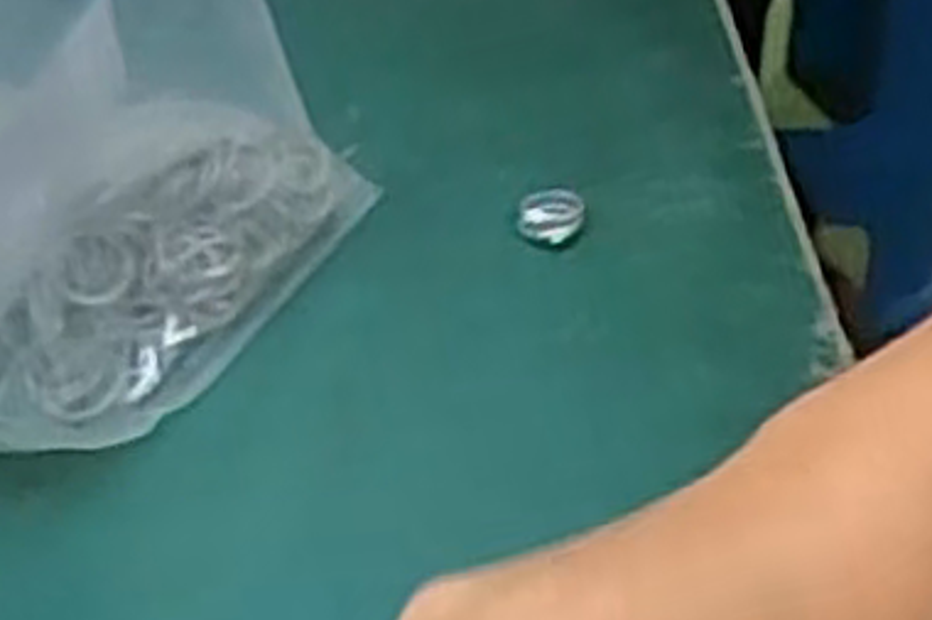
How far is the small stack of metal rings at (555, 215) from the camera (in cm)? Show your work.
Endpoints: (515, 219), (586, 219)
Physical span ≈ 1.8 cm
Span in the image = 586 - 515 = 71 px
Focal length ≈ 1680 px
Depth = focal length * physical span / span in the image = 1680 * 1.8 / 71 = 42.6 cm
